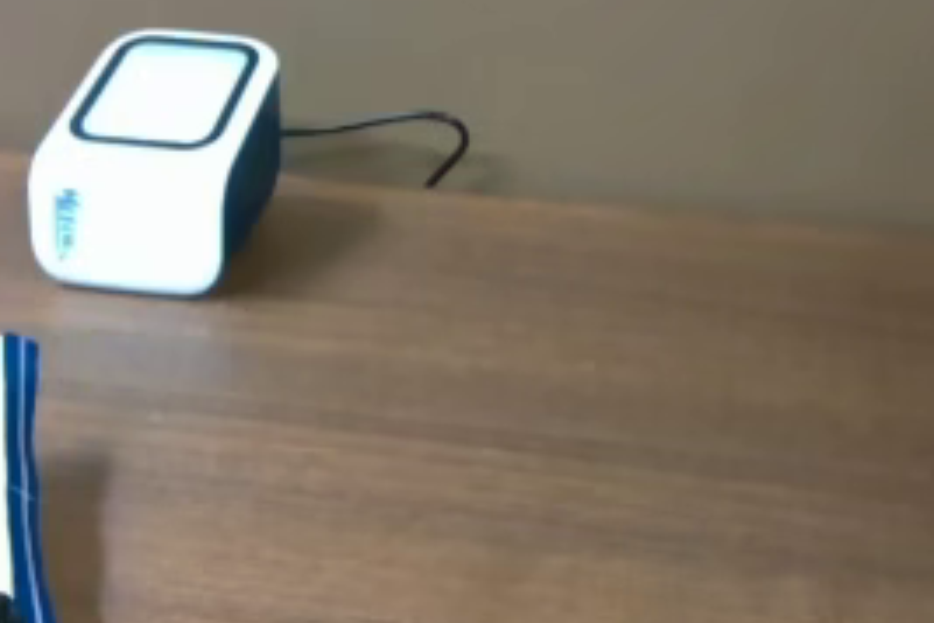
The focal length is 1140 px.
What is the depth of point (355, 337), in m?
0.49
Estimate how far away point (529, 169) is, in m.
0.64
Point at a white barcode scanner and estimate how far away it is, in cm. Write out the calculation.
Position in the image: (162, 145)
Edge pixels: (39, 147), (279, 174)
Size in pixels = √((279 − 39)² + (174 − 147)²) = 242 px
True size ≈ 10.7 cm
Depth = focal length × true size / size in pixels = 1140 × 10.7 / 242 = 50.4 cm
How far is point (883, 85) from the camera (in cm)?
60.0
